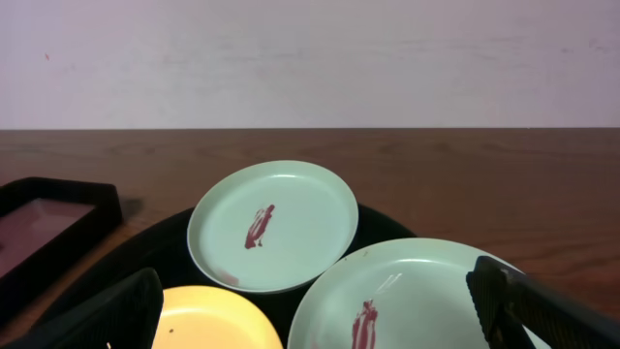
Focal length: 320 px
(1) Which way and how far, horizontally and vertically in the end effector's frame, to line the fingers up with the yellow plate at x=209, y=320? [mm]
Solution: left 83mm, down 151mm
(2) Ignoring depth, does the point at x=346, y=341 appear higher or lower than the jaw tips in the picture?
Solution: lower
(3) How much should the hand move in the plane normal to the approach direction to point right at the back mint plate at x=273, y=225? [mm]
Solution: left 39mm, down 127mm
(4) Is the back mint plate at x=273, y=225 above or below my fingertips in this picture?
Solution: above
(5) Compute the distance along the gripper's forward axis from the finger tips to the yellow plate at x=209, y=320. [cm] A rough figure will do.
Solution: approx. 12cm
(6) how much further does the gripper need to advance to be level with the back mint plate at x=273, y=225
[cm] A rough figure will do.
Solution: approx. 22cm
